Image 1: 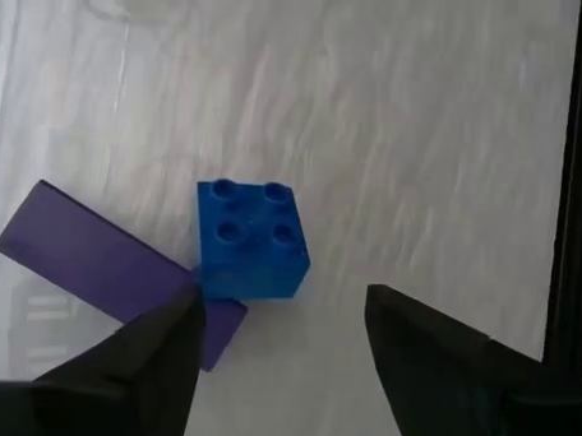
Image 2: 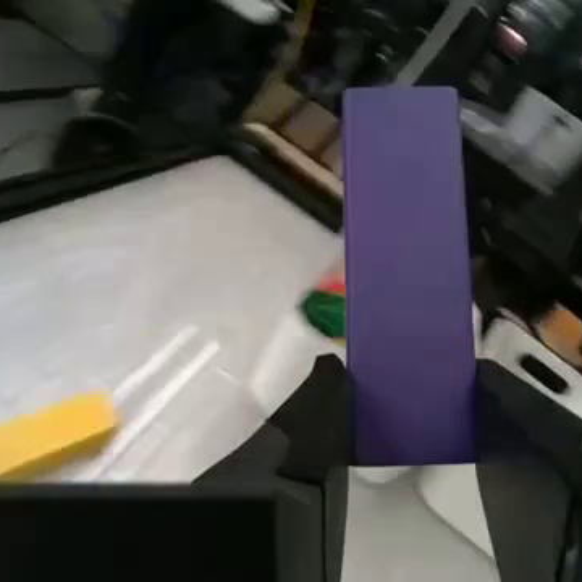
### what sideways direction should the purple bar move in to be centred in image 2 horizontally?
Left.

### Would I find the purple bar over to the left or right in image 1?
Left.

